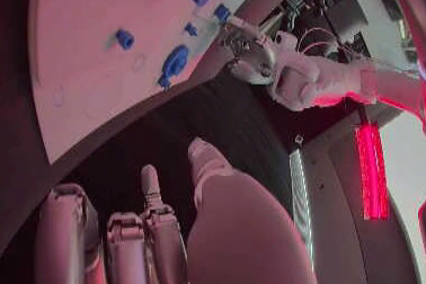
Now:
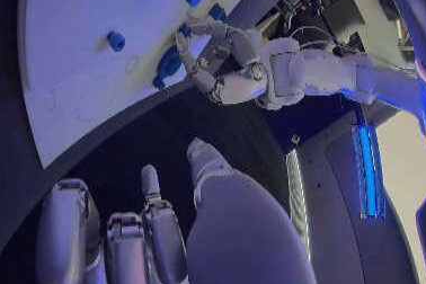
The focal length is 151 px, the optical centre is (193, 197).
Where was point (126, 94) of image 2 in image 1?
[133, 92]
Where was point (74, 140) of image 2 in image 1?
[81, 136]
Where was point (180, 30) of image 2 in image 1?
[187, 30]
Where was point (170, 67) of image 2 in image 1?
[176, 66]
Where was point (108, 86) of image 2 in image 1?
[116, 83]
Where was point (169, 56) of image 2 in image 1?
[175, 56]
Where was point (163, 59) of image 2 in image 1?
[169, 58]
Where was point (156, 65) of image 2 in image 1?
[161, 64]
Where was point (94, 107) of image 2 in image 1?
[101, 104]
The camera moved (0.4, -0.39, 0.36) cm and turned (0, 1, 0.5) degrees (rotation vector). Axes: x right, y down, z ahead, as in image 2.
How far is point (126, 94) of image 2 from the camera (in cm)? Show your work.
In image 1: (133, 92)
Lens distortion: too large to triangulate
Depth by eye ≈ 21.8 cm
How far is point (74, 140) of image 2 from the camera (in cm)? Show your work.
In image 1: (81, 136)
Lens distortion: too large to triangulate
Depth by eye ≈ 17.4 cm
